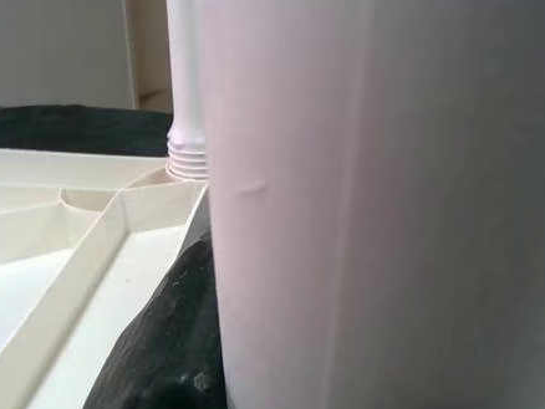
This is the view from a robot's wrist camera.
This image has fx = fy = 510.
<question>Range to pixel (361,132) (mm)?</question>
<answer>About 49 mm</answer>
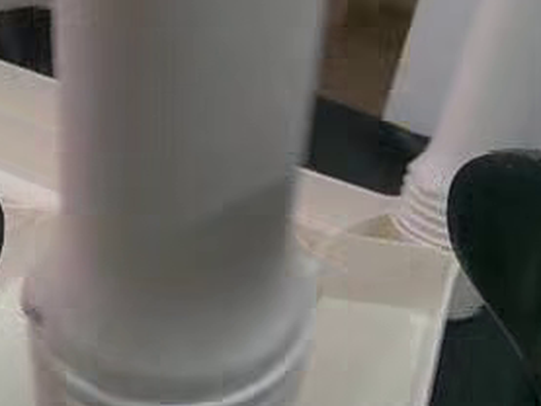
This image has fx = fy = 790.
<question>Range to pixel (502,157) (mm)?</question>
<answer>About 101 mm</answer>
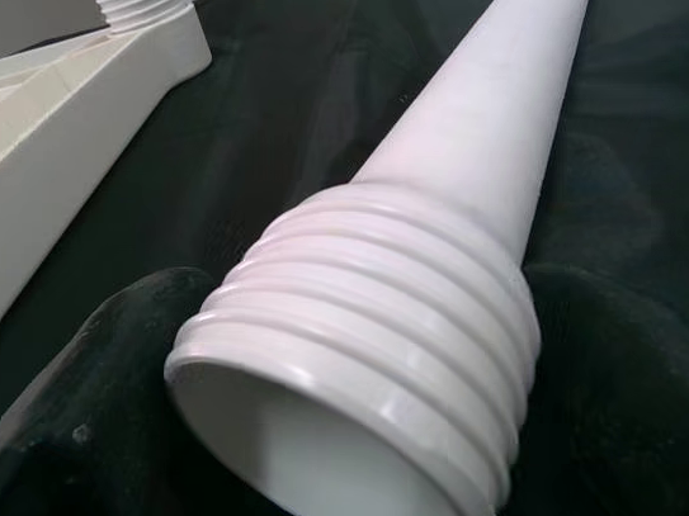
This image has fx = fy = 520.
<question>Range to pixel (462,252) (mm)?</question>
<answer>About 66 mm</answer>
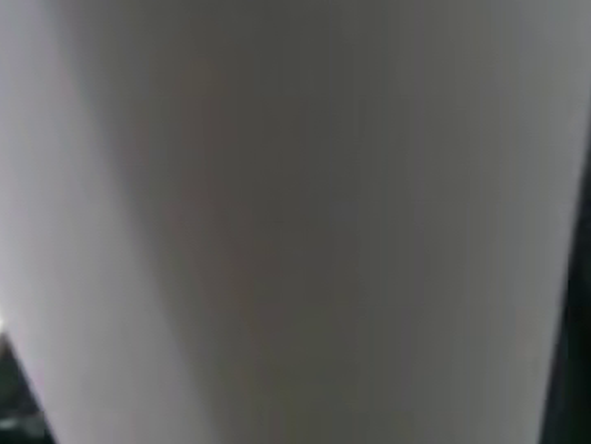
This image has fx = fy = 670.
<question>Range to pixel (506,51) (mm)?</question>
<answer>About 40 mm</answer>
